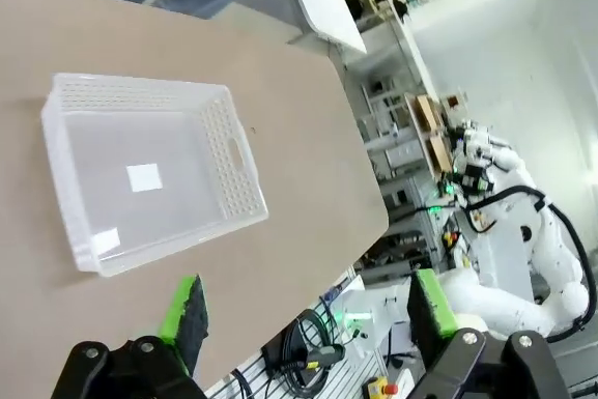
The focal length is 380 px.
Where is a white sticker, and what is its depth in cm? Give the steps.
Location: (143, 175)
Opposite edges: (143, 165), (146, 190)
Apparent size = √((146 − 143)² + (190 − 165)²) = 25 px
Real size ≈ 3.4 cm
Depth = focal length × real size / apparent size = 380 × 3.4 / 25 = 51.7 cm
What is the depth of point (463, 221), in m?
2.643
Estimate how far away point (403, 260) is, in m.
2.568
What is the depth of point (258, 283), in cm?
59.2
